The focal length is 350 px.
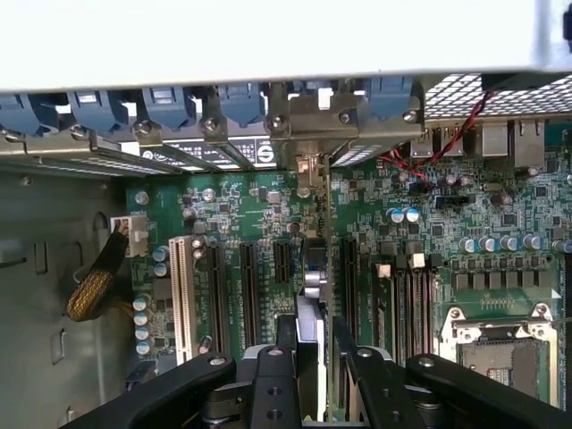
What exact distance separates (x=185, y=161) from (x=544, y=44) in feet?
0.44

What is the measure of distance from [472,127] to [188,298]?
0.627 feet

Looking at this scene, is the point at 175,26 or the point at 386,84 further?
the point at 386,84

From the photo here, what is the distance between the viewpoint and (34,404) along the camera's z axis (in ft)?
0.47

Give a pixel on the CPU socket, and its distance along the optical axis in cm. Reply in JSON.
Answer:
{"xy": [500, 353], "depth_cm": 22.1}

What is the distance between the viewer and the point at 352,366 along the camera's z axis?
3.88 inches

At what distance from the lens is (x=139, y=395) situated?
0.08 m

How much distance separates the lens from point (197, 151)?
0.13 metres

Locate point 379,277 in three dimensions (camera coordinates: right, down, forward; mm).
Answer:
(54, 34, 202)

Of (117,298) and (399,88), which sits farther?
(117,298)

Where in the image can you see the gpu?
[312, 290]

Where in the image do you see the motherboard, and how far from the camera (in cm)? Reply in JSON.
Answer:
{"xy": [420, 269], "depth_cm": 21.4}

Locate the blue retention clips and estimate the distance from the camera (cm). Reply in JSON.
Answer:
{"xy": [239, 100], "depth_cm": 9.5}

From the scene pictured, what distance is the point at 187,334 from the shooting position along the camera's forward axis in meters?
0.21

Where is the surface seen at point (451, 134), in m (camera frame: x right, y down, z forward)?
(0.095, -0.048, 0.200)

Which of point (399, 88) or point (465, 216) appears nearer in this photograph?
point (399, 88)

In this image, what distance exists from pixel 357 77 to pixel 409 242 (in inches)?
6.65

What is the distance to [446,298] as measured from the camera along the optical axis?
221 mm

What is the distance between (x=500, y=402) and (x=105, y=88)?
108 millimetres

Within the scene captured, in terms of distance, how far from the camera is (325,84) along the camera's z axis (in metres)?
0.10

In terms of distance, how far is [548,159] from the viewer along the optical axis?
218mm
